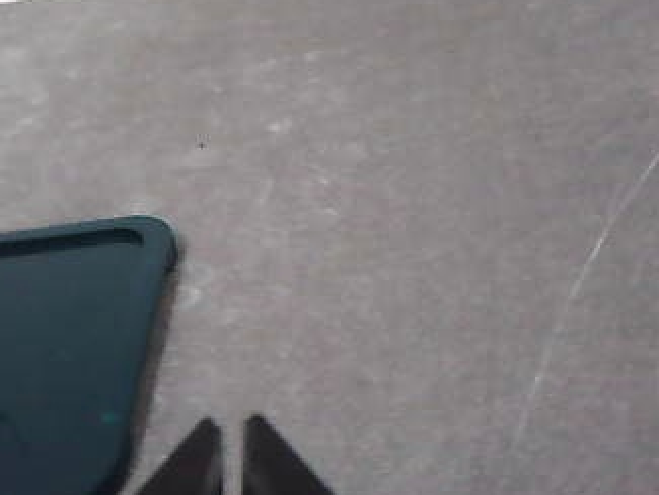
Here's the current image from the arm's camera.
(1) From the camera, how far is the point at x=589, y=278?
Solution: Approx. 0.332 m
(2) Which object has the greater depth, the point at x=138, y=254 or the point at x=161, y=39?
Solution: The point at x=161, y=39
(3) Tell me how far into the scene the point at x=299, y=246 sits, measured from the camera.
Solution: Approx. 0.372 m
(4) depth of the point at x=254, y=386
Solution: Approx. 0.307 m
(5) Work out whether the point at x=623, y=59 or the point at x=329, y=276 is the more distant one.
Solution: The point at x=623, y=59
